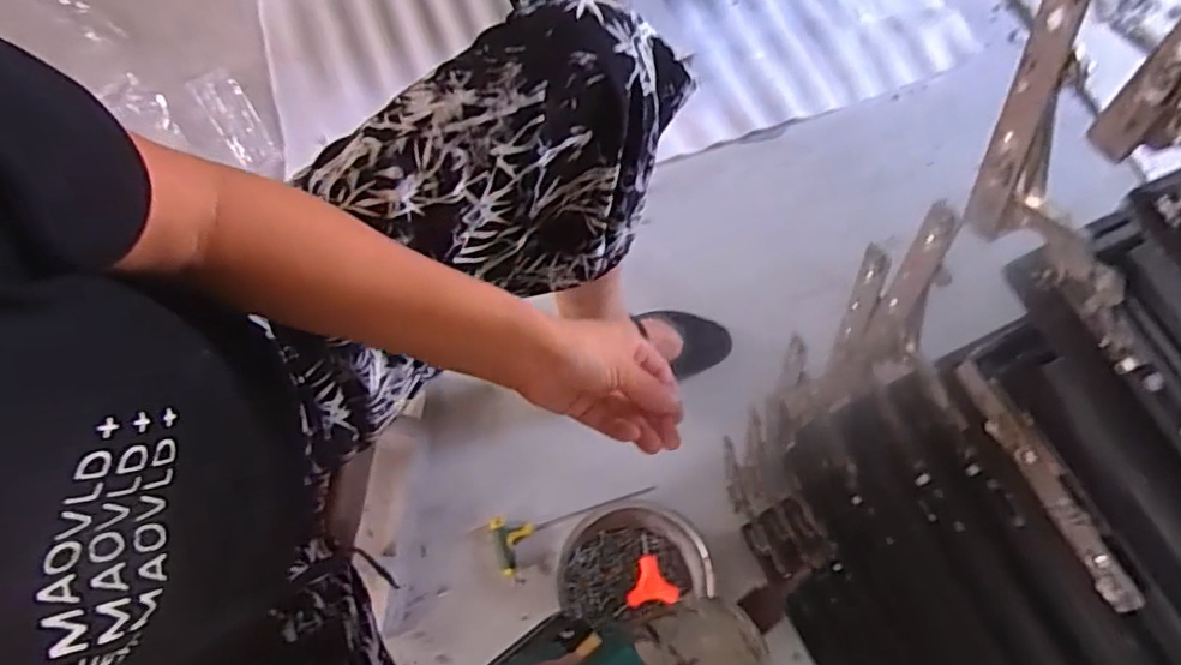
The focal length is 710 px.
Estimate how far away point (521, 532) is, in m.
0.865
